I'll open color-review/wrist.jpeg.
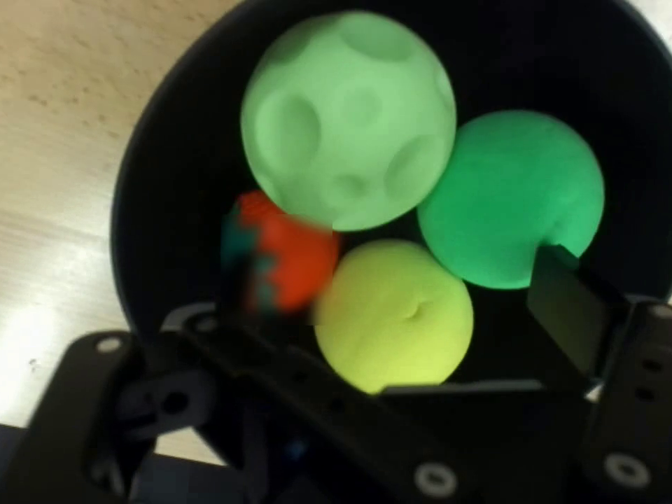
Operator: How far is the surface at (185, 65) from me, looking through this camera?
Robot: 5.6 inches
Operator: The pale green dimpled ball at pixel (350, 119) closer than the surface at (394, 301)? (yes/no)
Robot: Yes
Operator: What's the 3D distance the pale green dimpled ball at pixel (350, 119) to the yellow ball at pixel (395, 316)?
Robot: 2.9 inches
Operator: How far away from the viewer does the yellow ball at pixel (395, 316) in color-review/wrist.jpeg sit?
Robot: 7.1 inches
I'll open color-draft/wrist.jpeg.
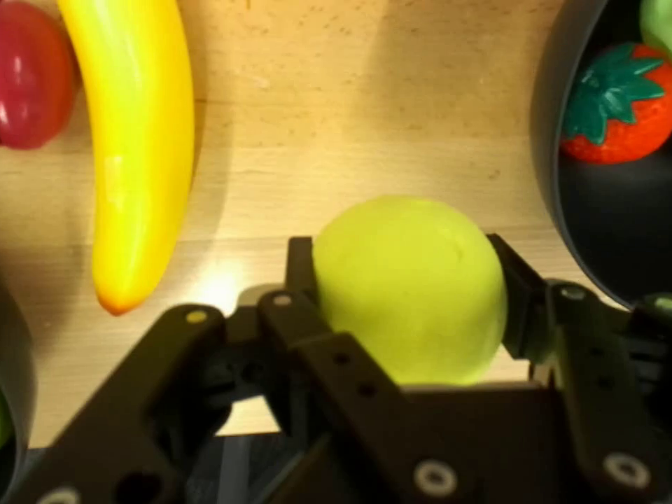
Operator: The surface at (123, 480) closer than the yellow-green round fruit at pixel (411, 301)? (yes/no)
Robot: Yes
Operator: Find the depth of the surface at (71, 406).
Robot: 11.5 inches
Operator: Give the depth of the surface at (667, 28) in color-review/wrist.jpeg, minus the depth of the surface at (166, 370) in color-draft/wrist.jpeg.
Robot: 3.7 inches
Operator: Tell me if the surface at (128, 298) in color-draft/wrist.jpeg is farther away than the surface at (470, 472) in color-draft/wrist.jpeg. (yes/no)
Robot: Yes
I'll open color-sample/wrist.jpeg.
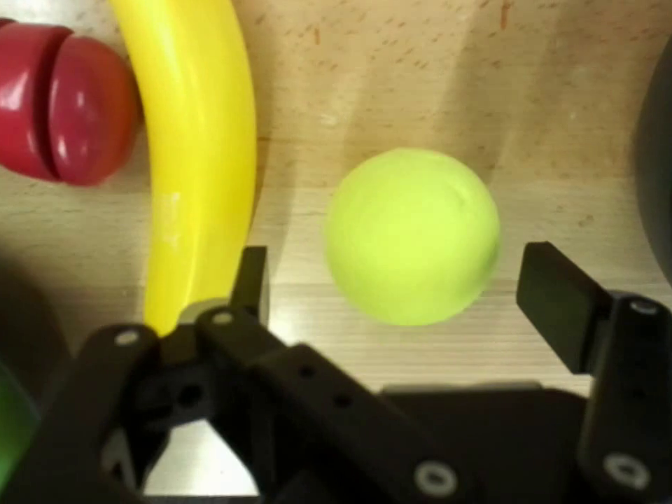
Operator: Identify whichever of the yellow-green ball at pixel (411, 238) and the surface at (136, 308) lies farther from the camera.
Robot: The surface at (136, 308)
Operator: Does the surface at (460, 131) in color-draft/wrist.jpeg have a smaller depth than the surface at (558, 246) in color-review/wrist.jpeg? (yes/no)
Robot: No
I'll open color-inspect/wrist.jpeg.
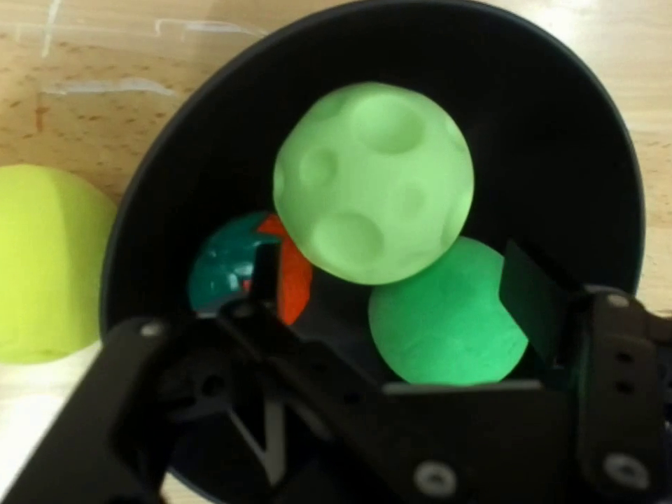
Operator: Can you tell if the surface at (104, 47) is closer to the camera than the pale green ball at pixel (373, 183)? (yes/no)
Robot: No
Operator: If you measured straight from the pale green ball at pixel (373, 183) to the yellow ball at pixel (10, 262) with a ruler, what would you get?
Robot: 4.2 inches
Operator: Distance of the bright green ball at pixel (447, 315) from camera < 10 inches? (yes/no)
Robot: Yes
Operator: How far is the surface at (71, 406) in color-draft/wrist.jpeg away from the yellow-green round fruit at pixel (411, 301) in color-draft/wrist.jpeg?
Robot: 9.7 inches
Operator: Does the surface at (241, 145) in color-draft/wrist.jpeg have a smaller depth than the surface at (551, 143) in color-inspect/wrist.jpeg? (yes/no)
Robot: No
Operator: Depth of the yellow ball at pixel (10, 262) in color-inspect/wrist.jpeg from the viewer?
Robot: 5.8 inches
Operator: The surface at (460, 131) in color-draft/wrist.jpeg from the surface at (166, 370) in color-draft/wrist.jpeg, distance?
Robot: 7.4 inches
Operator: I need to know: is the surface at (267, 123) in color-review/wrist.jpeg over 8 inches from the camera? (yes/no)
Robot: No
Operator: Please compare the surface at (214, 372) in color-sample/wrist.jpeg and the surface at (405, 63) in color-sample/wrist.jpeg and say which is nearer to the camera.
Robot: The surface at (214, 372) in color-sample/wrist.jpeg
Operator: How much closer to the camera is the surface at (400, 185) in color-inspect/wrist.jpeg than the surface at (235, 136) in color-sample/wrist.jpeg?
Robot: 1.3 inches
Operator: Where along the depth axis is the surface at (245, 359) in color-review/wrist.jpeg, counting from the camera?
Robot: 3.9 inches
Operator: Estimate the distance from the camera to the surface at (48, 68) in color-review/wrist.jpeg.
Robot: 7.3 inches
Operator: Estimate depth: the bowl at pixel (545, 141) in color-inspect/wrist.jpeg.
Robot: 7.5 inches
